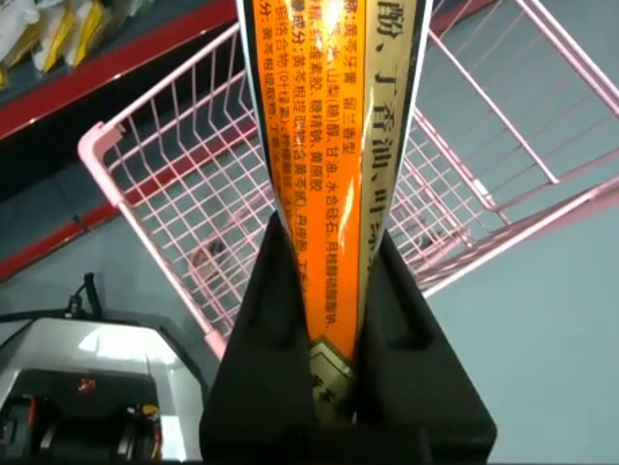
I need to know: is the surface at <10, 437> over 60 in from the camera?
No.
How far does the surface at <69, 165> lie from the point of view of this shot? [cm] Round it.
Approximately 102 cm.
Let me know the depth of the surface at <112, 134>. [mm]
Approximately 428 mm.
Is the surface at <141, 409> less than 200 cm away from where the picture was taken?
Yes.
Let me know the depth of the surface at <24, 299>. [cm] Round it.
Approximately 106 cm.
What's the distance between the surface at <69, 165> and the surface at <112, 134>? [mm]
Approximately 709 mm.
